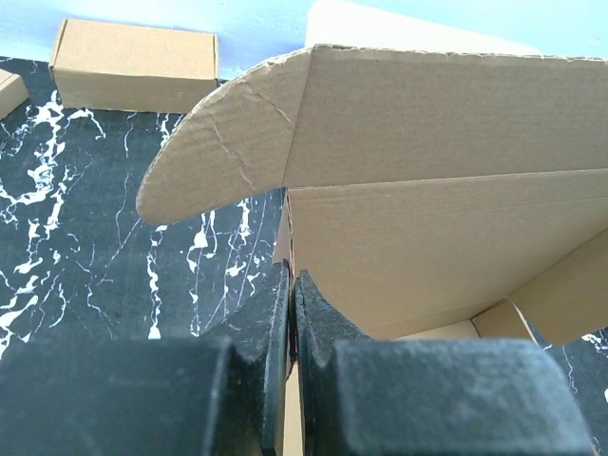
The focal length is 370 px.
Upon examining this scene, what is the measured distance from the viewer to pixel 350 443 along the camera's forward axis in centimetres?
3.0

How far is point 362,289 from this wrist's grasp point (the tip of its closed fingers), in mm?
103

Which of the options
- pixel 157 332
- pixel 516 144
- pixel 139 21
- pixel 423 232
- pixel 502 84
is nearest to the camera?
pixel 502 84

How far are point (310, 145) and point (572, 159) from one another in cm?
12.6

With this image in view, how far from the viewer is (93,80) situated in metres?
0.42

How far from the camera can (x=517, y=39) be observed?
0.55m

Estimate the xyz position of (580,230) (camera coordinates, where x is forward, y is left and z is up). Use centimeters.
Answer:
(24.0, -18.5, 0.0)

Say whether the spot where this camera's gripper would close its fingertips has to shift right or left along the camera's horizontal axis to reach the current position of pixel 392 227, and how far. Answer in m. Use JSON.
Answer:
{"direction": "right", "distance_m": 0.048}

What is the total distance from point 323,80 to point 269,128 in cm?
2.1

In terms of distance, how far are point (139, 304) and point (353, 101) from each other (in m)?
0.30

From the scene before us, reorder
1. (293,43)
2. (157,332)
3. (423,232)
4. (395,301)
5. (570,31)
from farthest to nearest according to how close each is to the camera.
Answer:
1. (570,31)
2. (293,43)
3. (157,332)
4. (395,301)
5. (423,232)

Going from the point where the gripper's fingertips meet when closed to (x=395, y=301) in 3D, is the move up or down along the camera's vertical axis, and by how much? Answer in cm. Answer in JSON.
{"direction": "down", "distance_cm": 3.5}

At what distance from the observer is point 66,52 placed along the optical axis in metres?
0.42

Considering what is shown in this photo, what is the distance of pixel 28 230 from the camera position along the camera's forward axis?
35.7cm

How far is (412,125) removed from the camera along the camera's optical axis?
4.88 inches

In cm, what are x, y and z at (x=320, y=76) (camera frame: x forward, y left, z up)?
(10.1, -0.6, 4.2)

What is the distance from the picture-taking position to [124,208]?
0.39 metres

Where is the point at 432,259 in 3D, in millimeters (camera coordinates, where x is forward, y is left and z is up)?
(228, -83, -18)

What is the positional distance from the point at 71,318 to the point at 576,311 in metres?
0.42

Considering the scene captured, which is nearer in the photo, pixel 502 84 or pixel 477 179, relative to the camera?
pixel 502 84

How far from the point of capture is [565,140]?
150 mm

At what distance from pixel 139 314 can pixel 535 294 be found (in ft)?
1.15

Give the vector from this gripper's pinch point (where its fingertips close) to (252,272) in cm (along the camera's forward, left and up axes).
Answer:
(23.4, 4.4, -2.4)

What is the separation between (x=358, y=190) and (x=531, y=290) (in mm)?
259

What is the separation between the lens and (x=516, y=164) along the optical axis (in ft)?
0.51

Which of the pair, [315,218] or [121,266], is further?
[121,266]

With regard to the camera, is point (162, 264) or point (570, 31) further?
point (570, 31)
